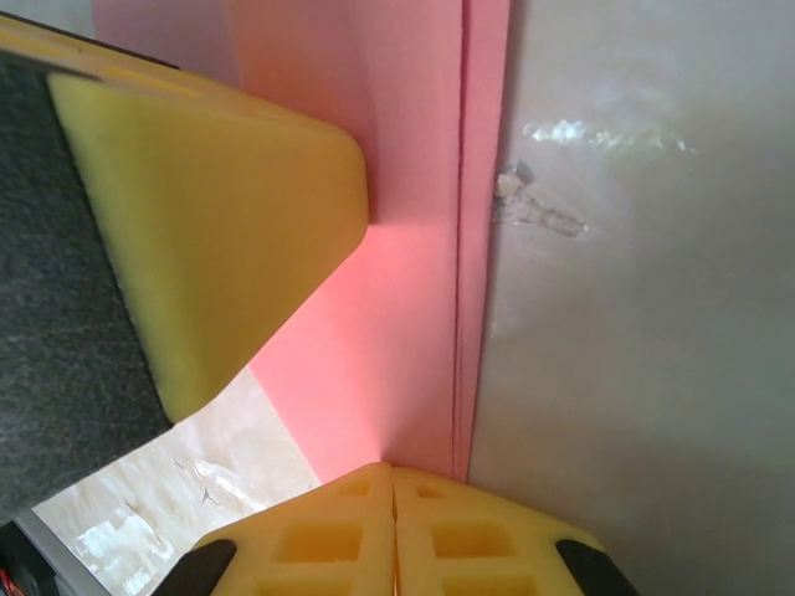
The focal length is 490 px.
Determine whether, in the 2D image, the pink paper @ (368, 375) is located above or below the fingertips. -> Above.
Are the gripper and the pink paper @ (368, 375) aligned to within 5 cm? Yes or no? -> Yes.
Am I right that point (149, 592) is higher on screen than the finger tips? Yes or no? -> No.
